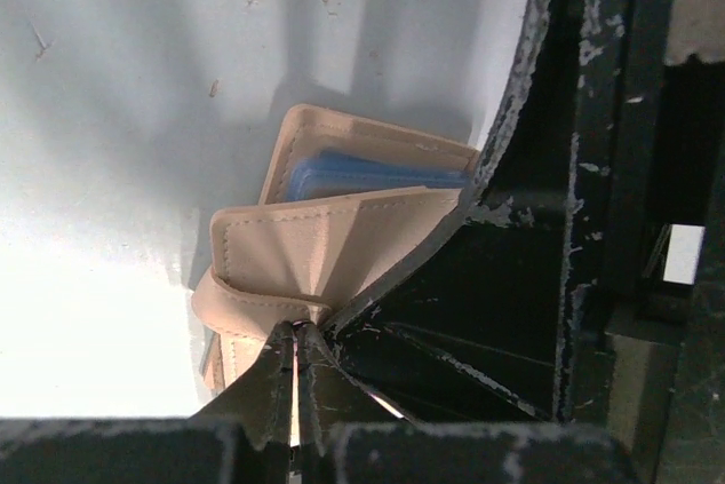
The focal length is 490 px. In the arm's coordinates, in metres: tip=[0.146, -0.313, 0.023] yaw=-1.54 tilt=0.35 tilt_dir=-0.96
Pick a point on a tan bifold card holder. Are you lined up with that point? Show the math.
Tan bifold card holder: pixel (301, 252)
Spot straight below the gripper: (282, 300)
Gap right in the image ≈ 0.002 m
Gap up in the image ≈ 0.030 m
Image right, in the arm's axes = (cos(yaw), sin(yaw)) = (cos(-1.54), sin(-1.54)) = (0.031, -1.000)
Image up, in the arm's axes = (-sin(yaw), cos(yaw)) = (1.000, 0.031)
Move = gap right × image right + gap up × image up = 0.002 × (0.031, -1.000) + 0.030 × (1.000, 0.031) = (0.030, -0.001) m
Goal = tip + move = (0.146, -0.313) + (0.030, -0.001) = (0.176, -0.314) m
Length of the move = √(0.030² + (-0.001)²) = 0.030 m
Lined up (within 0.02 m)? 0.030 ≥ 0.02, so no
